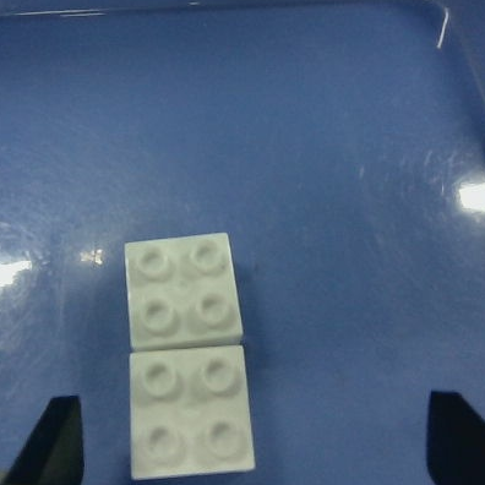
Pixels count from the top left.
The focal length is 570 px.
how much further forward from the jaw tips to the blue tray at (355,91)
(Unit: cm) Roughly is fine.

8cm.

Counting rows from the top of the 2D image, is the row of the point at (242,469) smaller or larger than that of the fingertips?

Larger.

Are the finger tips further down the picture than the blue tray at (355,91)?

Yes.

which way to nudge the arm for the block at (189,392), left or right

Left.

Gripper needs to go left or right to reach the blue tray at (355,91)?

Right.

